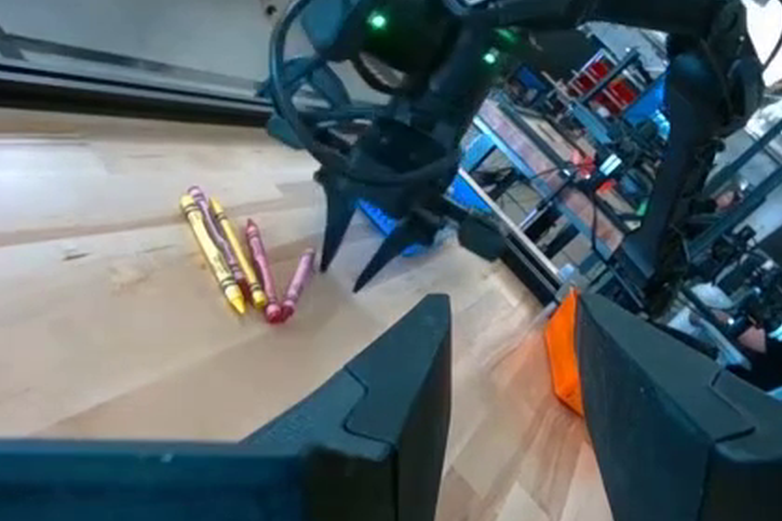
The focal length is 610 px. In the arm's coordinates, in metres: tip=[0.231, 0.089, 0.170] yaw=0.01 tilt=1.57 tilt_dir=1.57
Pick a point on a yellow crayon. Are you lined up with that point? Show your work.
Yellow crayon: pixel (190, 207)
Going straight down, the gripper lands: below the image
Gap right in the image ≈ -0.093 m
Gap up in the image ≈ 0.266 m
Image right, in the arm's axes = (cos(yaw), sin(yaw)) = (cos(0.01), sin(0.01)) = (1.000, 0.010)
Image up, in the arm's axes = (-sin(yaw), cos(yaw)) = (-0.010, 1.000)
Move = gap right · image right + gap up · image up = -0.093 · (1.000, 0.010) + 0.266 · (-0.010, 1.000) = (-0.096, 0.265) m
Goal = tip + move = (0.231, 0.089) + (-0.096, 0.265) = (0.135, 0.354) m
Distance to move = √((-0.096)² + 0.265²) = 0.282 m
Lined up (within 0.02 m)? 0.282 ≥ 0.02, so no
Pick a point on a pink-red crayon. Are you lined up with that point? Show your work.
Pink-red crayon: pixel (272, 311)
Going straight down, the gripper lands: below the image
Gap right in the image ≈ -0.015 m
Gap up in the image ≈ 0.228 m
Image right, in the arm's axes = (cos(yaw), sin(yaw)) = (cos(0.01), sin(0.01)) = (1.000, 0.010)
Image up, in the arm's axes = (-sin(yaw), cos(yaw)) = (-0.010, 1.000)
Move = gap right · image right + gap up · image up = -0.015 · (1.000, 0.010) + 0.228 · (-0.010, 1.000) = (-0.017, 0.228) m
Goal = tip + move = (0.231, 0.089) + (-0.017, 0.228) = (0.214, 0.317) m
Distance to move = √((-0.017)² + 0.228²) = 0.229 m
Lined up (within 0.02 m)? 0.229 ≥ 0.02, so no
